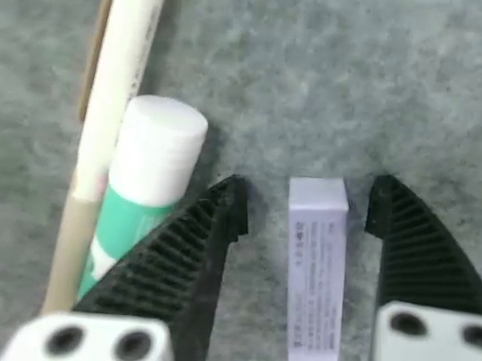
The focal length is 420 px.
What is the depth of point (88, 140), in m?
0.11
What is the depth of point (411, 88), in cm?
10.6
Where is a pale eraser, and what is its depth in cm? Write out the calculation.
Location: (317, 269)
Edge pixels: (288, 269), (344, 269)
Apparent size = 344 - 288 = 56 px
Actual size: about 1.5 cm
Distance = focal length * actual size / apparent size = 420 * 1.5 / 56 = 11.2 cm
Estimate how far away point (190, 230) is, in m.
0.10
